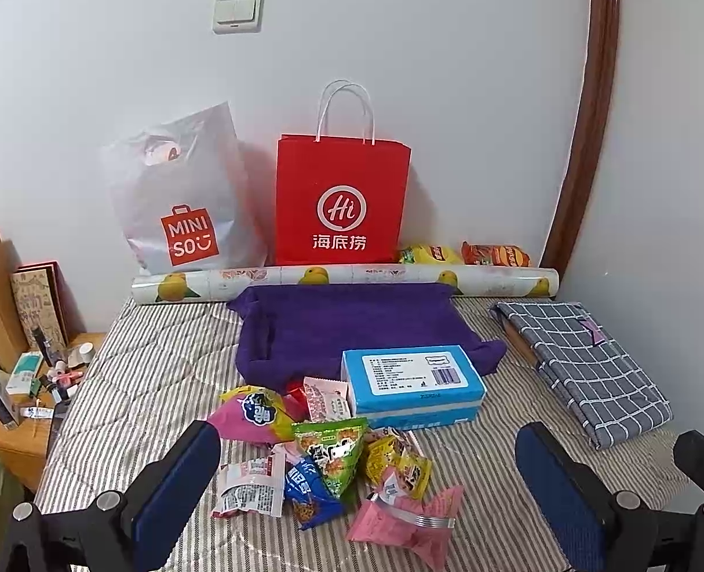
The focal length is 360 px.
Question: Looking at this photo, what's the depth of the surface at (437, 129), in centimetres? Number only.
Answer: 67.9

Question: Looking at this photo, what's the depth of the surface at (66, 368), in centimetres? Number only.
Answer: 60.6

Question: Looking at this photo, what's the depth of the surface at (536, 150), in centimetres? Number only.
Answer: 72.7

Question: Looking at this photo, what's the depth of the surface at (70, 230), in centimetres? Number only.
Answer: 62.2

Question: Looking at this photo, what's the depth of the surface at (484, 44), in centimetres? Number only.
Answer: 58.6

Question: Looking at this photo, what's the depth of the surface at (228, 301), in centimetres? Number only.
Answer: 59.4

